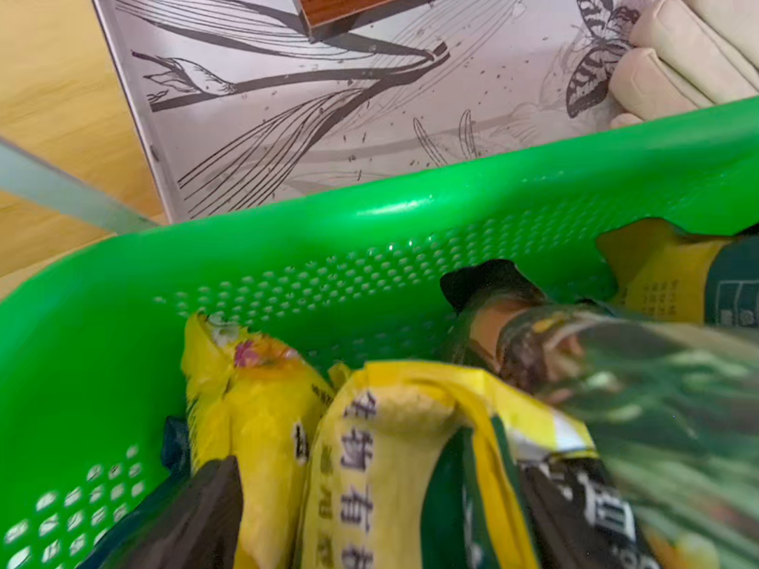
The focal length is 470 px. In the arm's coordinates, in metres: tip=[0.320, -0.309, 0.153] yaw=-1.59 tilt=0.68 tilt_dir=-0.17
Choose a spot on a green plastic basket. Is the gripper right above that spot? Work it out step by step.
Green plastic basket: pixel (57, 395)
Going straight down, the gripper lands at: (340, 395)
Offset right in the picture ≈ -0.095 m
Offset up in the picture ≈ 0.010 m
Picture right, in the arm's axes = (cos(yaw), sin(yaw)) = (cos(-1.59), sin(-1.59)) = (-0.019, -1.000)
Picture up, in the arm's axes = (-sin(yaw), cos(yaw)) = (1.000, -0.019)
Move = offset right · picture right + offset up · picture up = -0.095 · (-0.019, -1.000) + 0.010 · (1.000, -0.019) = (0.012, 0.095) m
Target = tip + move = (0.320, -0.309) + (0.012, 0.095) = (0.332, -0.214) m
Length of the move = √(0.012² + 0.095²) = 0.096 m
Lined up (within 0.02 m)? 0.096 ≥ 0.02, so no
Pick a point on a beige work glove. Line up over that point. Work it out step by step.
Beige work glove: pixel (720, 45)
Going straight down, the gripper lands at: (340, 395)
Offset right in the picture ≈ 0.214 m
Offset up in the picture ≈ 0.177 m
Picture right, in the arm's axes = (cos(yaw), sin(yaw)) = (cos(-1.59), sin(-1.59)) = (-0.019, -1.000)
Picture up, in the arm's axes = (-sin(yaw), cos(yaw)) = (1.000, -0.019)
Move = offset right · picture right + offset up · picture up = 0.214 · (-0.019, -1.000) + 0.177 · (1.000, -0.019) = (0.173, -0.217) m
Target = tip + move = (0.320, -0.309) + (0.173, -0.217) = (0.493, -0.526) m
Length of the move = √(0.173² + (-0.217)²) = 0.278 m
Lined up already (within 0.02 m)? 0.278 ≥ 0.02, so no
